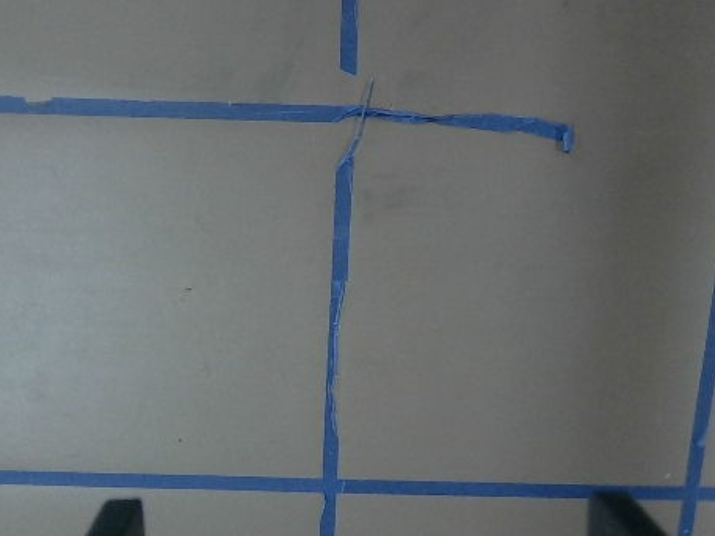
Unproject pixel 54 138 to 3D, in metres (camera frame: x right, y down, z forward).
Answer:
(-0.180, -0.077, 0.419)

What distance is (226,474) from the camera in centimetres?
47.3

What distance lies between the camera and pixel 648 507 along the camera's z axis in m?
0.50

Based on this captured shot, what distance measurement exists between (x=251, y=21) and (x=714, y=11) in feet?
0.88

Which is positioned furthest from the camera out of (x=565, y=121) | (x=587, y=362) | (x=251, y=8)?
(x=587, y=362)

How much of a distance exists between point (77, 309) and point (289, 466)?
168 mm

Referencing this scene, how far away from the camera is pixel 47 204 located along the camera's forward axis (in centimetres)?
42.7

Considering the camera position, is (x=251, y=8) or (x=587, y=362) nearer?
(x=251, y=8)

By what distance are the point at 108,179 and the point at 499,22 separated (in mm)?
247

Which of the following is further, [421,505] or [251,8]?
[421,505]

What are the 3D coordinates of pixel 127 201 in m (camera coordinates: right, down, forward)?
(-0.138, -0.040, 0.430)

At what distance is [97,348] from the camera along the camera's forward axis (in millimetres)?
448

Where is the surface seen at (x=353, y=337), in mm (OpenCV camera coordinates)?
(-3, 44, 459)

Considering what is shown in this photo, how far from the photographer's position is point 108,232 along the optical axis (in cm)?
43.3

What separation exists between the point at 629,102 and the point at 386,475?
27.6cm

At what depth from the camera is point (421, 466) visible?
481mm

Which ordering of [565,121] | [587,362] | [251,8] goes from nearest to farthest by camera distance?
[251,8], [565,121], [587,362]

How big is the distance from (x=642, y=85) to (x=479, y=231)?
0.416ft

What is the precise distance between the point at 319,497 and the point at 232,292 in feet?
0.49

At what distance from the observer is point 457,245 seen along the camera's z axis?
0.45 metres

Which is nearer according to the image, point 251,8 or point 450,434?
point 251,8

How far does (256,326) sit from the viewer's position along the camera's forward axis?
0.45 meters

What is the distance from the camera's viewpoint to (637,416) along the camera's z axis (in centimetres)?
48.4
